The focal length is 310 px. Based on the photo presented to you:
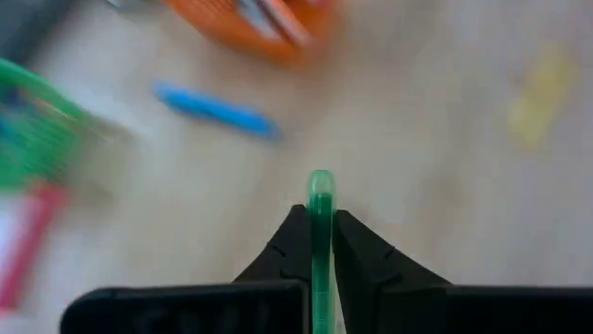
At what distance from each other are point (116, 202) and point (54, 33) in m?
0.23

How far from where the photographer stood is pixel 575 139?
0.22m

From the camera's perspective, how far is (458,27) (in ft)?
0.87

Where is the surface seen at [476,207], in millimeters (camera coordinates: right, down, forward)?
(128, 29, 217)

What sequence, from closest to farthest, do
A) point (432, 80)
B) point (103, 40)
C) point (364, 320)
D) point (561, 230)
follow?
1. point (364, 320)
2. point (561, 230)
3. point (432, 80)
4. point (103, 40)

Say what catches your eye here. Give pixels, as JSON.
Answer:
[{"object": "green marker", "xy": [321, 189]}]

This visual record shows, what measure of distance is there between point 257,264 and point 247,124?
20.6 cm

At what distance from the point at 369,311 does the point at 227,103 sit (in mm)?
227

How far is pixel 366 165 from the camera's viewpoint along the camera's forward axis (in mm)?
240

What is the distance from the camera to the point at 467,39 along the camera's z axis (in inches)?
10.18

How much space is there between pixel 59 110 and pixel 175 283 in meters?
0.22

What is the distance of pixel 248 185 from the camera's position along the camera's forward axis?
9.91 inches

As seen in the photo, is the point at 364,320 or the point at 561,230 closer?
the point at 364,320

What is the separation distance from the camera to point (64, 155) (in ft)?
0.95

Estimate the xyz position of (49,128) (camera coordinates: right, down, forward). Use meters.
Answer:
(-0.246, -0.038, 0.303)

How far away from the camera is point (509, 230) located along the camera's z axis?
0.21 meters

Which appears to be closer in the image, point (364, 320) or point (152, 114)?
point (364, 320)

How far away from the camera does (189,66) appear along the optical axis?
11.71 inches
